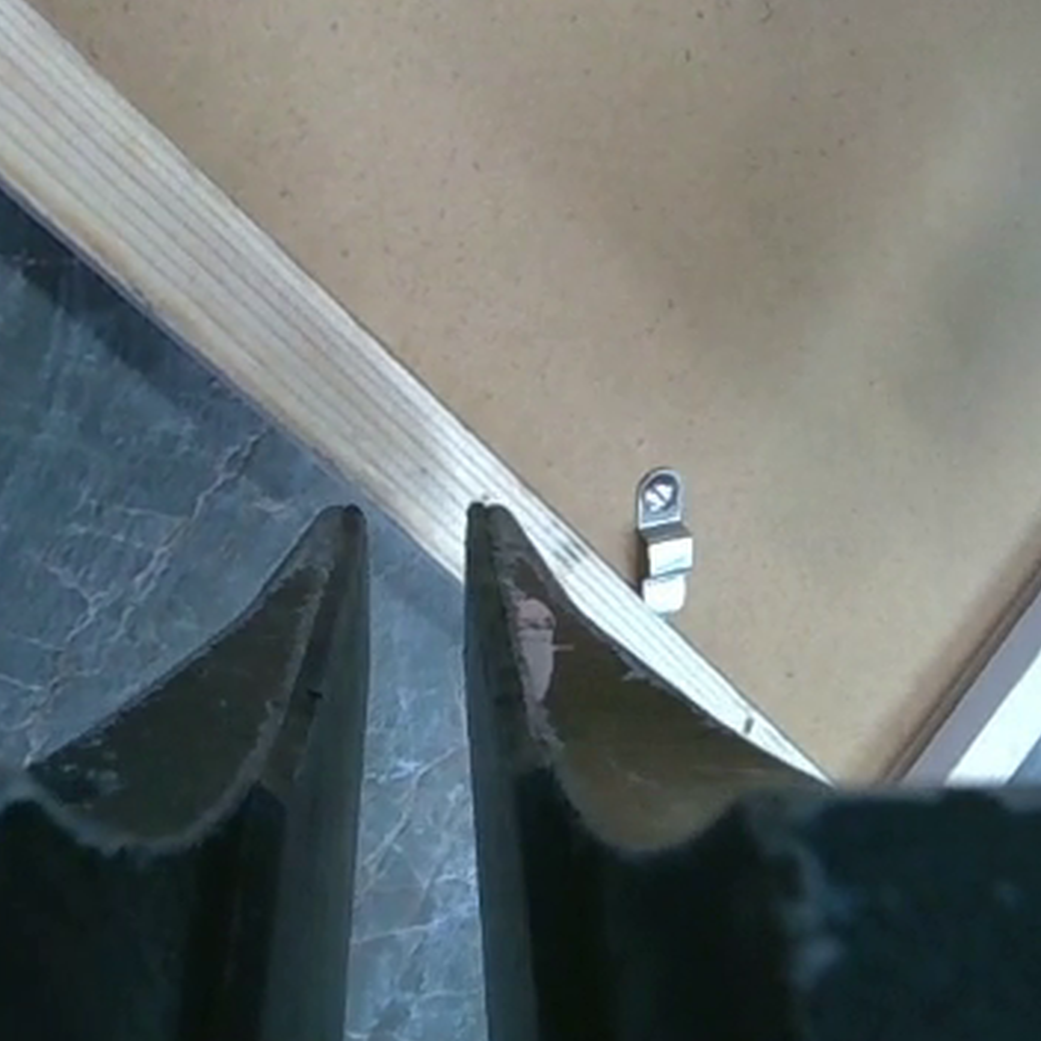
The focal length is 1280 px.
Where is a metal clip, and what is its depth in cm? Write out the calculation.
Location: (655, 495)
Edge pixels: (658, 468), (670, 613)
Size in the image = √((670 - 658)² + (613 - 468)²) = 145 px
Real size ≈ 2.3 cm
Distance = focal length × real size / size in the image = 1280 × 2.3 / 145 = 20.3 cm
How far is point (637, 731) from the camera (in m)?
0.082
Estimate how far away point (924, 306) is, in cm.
20.8
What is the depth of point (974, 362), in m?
0.216
